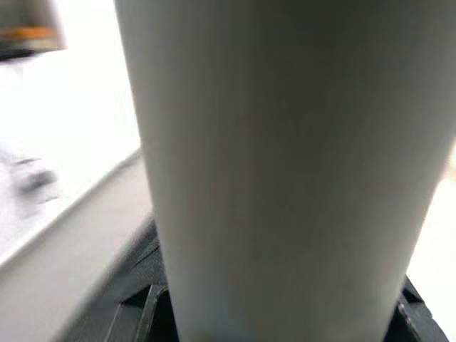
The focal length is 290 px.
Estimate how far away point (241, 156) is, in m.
0.041
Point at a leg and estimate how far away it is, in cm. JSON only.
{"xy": [285, 163], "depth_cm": 4.1}
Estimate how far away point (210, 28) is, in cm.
3.6
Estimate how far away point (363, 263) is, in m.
0.051
